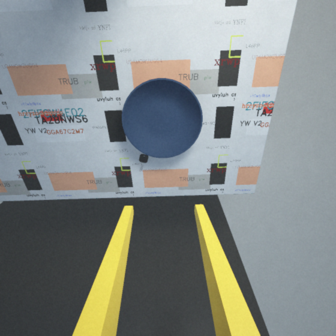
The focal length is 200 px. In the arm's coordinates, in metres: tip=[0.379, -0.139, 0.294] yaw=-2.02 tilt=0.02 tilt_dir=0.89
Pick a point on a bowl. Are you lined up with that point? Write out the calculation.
Bowl: at (162, 117)
Going straight down, the gripper lands at: (165, 115)
Error right in the picture: about -0.008 m
Error up in the picture: about -0.007 m
Picture right, in the arm's axes = (cos(yaw), sin(yaw)) = (cos(-2.02), sin(-2.02)) = (-0.434, -0.901)
Picture up, in the arm's axes = (-sin(yaw), cos(yaw)) = (0.901, -0.434)
Move = error right * picture right + error up * picture up = -0.008 * (-0.434, -0.901) + (-0.007) * (0.901, -0.434) = (-0.003, 0.010) m
Target = tip + move = (0.379, -0.139) + (-0.003, 0.010) = (0.376, -0.129) m
Distance to move = sqrt((-0.003)^2 + 0.010^2) = 0.010 m
Lined up (within 0.02 m)? 0.010 < 0.02, so yes
